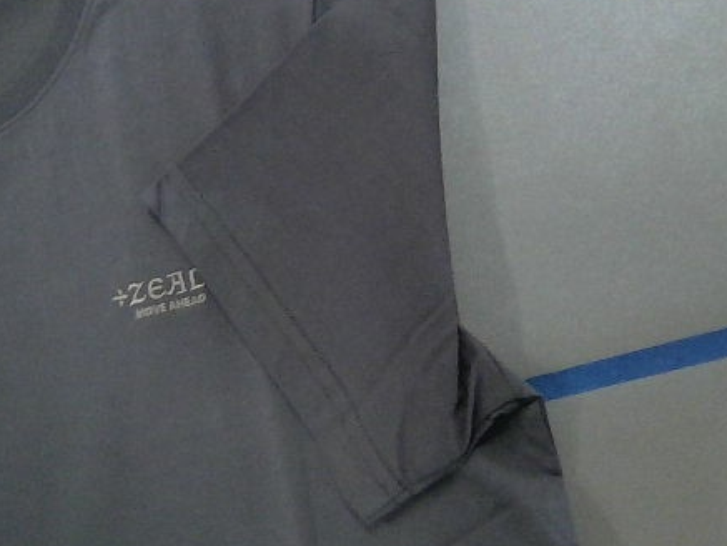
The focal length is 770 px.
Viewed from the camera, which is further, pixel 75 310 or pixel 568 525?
pixel 75 310

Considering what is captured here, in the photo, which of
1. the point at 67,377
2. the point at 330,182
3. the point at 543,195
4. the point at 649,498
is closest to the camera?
the point at 649,498

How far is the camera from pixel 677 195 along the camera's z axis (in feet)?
0.928

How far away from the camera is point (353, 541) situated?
29.9cm

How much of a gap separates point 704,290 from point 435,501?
12.6cm

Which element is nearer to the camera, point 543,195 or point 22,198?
point 543,195

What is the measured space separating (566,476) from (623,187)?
11.0cm

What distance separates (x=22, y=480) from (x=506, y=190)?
0.251 metres

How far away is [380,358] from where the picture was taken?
30.7 centimetres

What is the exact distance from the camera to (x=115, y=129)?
1.185 feet

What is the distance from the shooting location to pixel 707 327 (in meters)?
0.274

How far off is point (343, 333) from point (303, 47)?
12.6cm

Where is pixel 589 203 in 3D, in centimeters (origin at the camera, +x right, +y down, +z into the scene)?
(8.6, -2.6, 29.2)

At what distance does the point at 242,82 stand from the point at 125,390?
14.6 centimetres

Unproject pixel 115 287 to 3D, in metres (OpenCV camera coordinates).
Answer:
(-0.113, 0.006, 0.350)

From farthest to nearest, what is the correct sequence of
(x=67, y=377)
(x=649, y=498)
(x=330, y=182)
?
(x=67, y=377) > (x=330, y=182) > (x=649, y=498)

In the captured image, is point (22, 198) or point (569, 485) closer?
point (569, 485)

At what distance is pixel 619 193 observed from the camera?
28.9cm

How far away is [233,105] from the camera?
34.3 cm

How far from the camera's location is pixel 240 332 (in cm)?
32.8

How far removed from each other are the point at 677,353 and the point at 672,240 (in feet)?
0.135

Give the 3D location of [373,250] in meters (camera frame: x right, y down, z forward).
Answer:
(0.004, -0.009, 0.314)

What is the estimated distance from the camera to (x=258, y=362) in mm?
324
